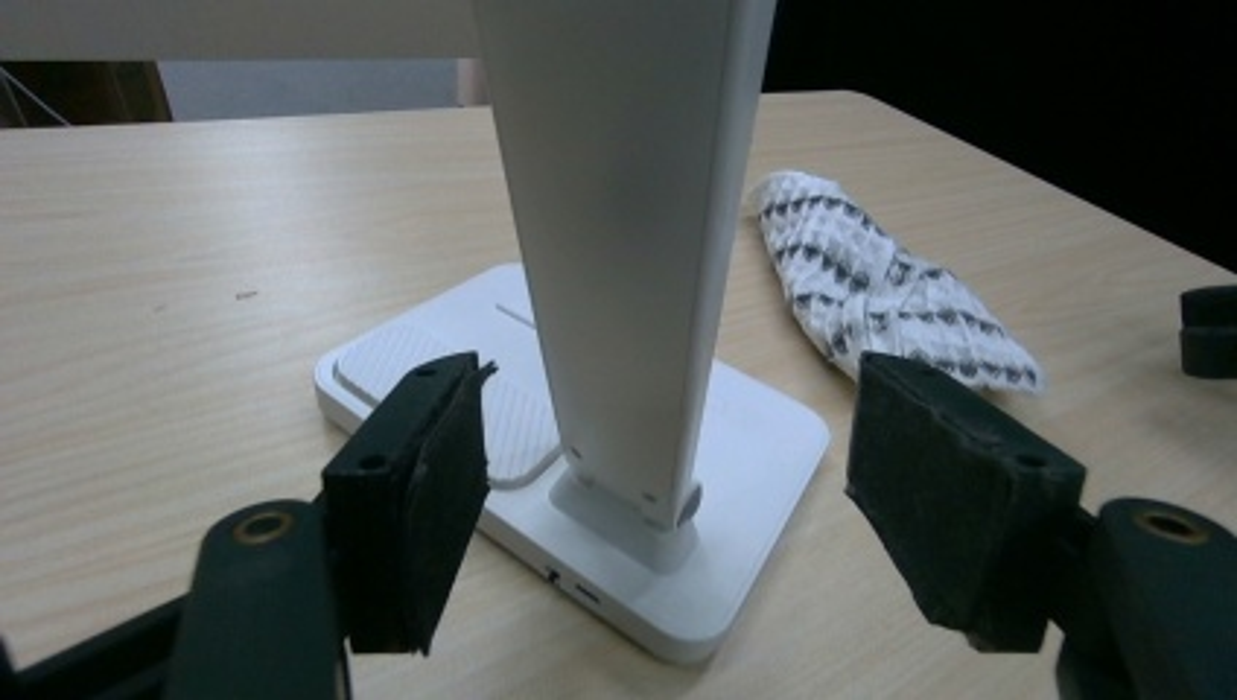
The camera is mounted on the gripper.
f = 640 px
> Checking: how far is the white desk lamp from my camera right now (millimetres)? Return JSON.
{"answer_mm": 164}
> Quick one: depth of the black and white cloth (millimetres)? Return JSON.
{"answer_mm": 326}
